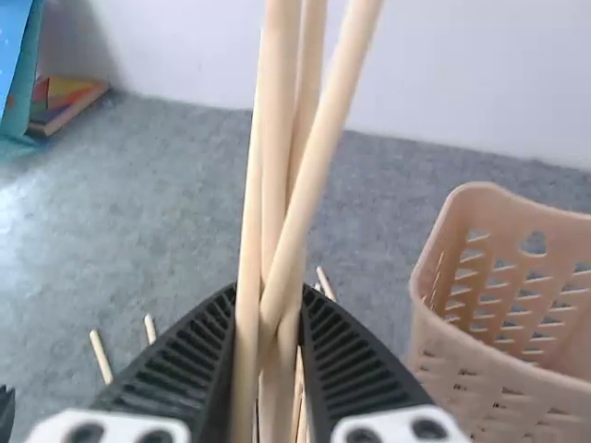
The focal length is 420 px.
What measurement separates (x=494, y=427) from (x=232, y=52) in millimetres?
442

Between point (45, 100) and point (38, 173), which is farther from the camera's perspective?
point (45, 100)

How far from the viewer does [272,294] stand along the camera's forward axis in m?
0.11

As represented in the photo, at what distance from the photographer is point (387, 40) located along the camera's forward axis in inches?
15.72

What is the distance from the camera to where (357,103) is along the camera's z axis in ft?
1.50

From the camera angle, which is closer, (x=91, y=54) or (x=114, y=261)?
(x=114, y=261)

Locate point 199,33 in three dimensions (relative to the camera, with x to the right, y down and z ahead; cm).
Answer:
(-11.9, -21.4, 47.6)

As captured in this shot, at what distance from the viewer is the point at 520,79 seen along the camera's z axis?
0.38 metres

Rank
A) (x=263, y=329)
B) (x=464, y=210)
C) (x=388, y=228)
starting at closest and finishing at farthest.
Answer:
1. (x=263, y=329)
2. (x=464, y=210)
3. (x=388, y=228)

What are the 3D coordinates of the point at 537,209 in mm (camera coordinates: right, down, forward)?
(97, -5, 173)

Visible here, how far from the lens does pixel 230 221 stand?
402mm

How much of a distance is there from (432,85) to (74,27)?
1.514 feet

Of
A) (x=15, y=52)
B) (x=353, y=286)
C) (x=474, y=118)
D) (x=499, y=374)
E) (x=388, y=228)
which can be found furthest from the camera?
(x=15, y=52)

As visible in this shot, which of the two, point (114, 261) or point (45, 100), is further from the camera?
point (45, 100)

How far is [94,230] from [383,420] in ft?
1.34

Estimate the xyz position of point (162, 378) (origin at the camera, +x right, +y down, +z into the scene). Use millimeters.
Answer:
(-29, 33, 87)

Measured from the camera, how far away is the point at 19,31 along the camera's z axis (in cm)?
45.6

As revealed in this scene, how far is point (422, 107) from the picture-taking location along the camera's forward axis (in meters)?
0.43

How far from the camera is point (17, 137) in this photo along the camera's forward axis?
0.48 meters

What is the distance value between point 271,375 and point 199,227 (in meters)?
0.30

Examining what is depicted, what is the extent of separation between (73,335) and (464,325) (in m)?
0.30

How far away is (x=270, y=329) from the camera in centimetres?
11.1

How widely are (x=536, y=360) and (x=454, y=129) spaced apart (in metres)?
0.26
